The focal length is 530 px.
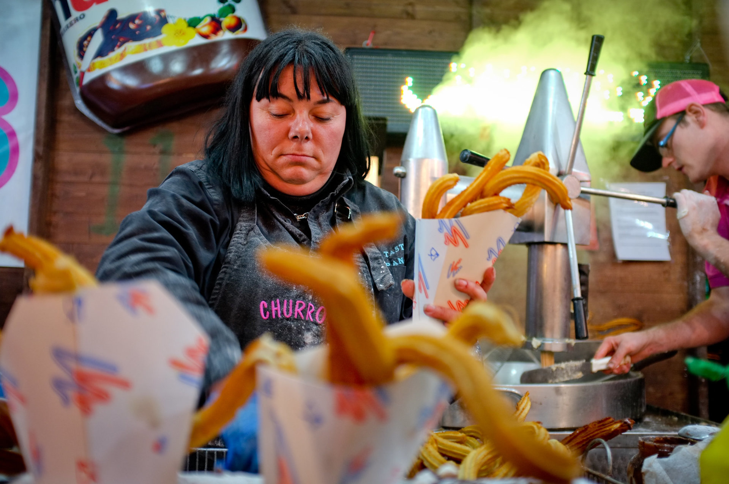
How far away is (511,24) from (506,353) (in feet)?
6.34

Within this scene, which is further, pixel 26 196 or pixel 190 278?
pixel 26 196

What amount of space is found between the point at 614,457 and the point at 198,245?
1.23 meters

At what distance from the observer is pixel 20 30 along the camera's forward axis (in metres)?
2.82

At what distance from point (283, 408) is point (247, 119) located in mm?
981

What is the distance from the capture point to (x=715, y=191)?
2123 mm

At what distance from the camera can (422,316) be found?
3.53 ft

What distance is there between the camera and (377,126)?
2547 millimetres

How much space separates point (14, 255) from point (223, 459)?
22.4 inches

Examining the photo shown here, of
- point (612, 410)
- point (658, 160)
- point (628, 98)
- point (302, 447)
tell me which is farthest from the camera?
point (628, 98)

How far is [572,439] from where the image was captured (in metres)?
1.10

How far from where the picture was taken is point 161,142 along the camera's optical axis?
2.86 meters

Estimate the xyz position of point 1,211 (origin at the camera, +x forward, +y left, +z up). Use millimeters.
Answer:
(2730, 1887, 160)

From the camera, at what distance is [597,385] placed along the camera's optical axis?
1542 mm

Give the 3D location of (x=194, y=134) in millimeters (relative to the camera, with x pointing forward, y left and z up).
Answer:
(2865, 926, 588)

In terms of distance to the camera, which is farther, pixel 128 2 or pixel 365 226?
pixel 128 2

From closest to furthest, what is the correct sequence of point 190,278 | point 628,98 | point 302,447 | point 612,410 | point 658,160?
point 302,447 → point 190,278 → point 612,410 → point 658,160 → point 628,98

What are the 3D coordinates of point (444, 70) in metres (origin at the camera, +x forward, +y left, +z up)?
(2.64, -0.40, 0.86)

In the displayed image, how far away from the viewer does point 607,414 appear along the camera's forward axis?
1.55 metres

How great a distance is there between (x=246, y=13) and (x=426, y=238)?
2.09 metres

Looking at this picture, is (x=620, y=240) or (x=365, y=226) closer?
(x=365, y=226)

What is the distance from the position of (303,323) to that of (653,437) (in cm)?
79

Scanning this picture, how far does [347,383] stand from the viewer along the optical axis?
398 millimetres
